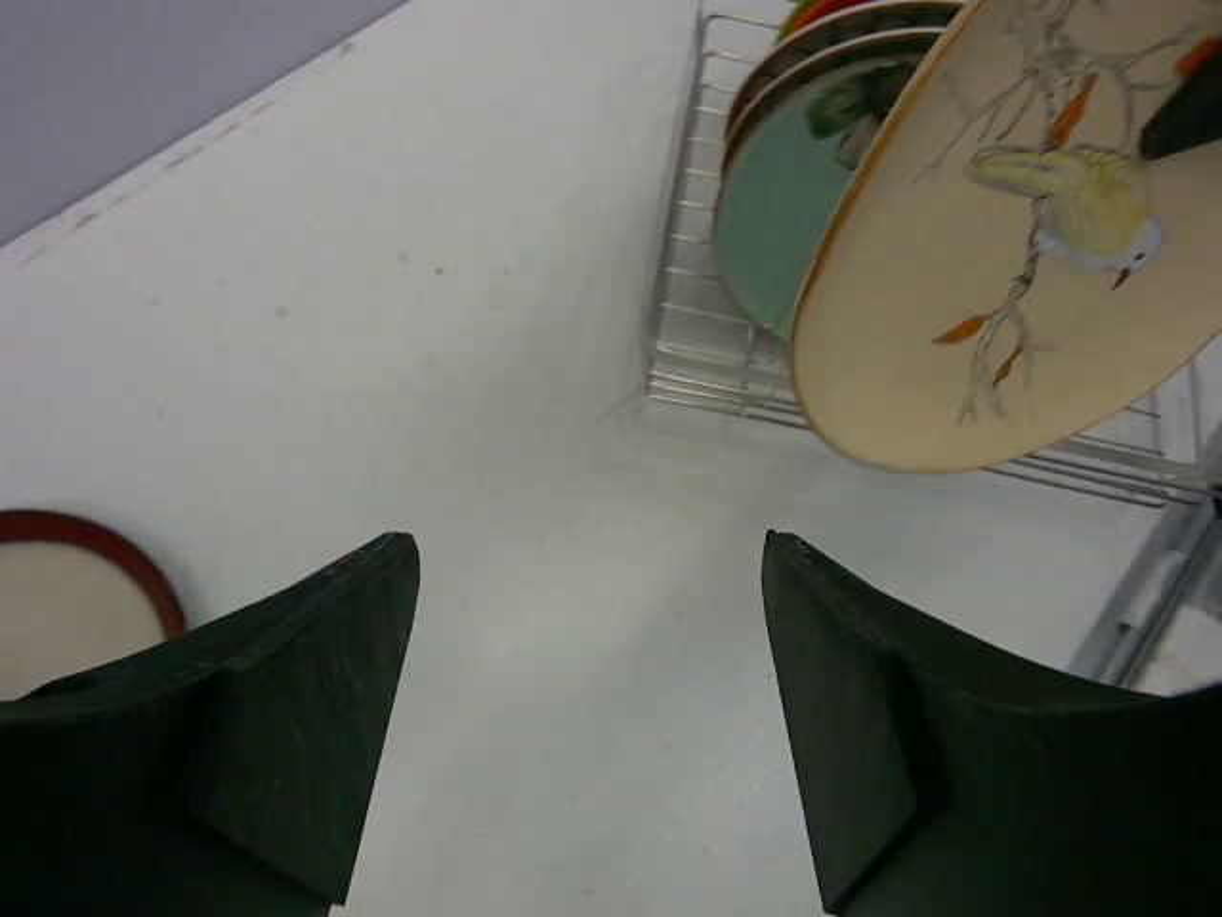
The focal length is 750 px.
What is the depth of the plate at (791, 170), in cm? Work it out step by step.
Physical size ≈ 15.9 cm
Edge pixels: (735, 298), (865, 39)
Size in pixels = √((865 − 735)² + (298 − 39)²) = 290 px
Distance from the camera = focal length × physical size / size in pixels = 750 × 15.9 / 290 = 41.1 cm
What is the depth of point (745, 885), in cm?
41.0
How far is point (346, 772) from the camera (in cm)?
11.3
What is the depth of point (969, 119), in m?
0.221
